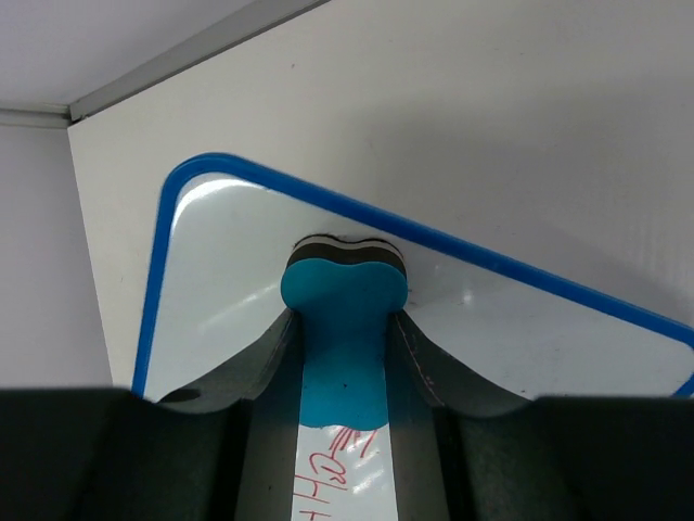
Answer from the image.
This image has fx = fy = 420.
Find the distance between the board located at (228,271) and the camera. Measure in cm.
15.7 cm.

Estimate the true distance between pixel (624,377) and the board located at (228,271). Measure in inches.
6.4 in.

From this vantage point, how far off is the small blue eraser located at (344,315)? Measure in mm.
136 mm.

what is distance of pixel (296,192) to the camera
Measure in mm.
134 mm.

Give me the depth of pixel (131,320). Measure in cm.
56.8 cm.

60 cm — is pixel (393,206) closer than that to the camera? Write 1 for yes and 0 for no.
1

